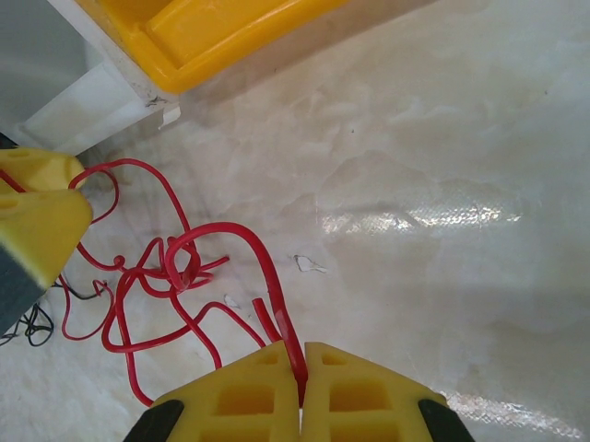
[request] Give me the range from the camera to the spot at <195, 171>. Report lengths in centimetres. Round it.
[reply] 20
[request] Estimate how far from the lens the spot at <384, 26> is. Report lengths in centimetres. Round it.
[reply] 13
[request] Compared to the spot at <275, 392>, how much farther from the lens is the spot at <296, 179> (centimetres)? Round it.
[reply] 9
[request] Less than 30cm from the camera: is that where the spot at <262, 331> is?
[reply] Yes
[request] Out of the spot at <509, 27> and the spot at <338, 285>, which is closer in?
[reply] spot at <509, 27>
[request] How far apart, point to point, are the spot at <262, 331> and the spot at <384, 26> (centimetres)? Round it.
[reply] 14
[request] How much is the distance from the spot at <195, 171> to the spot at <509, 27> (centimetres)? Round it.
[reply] 15
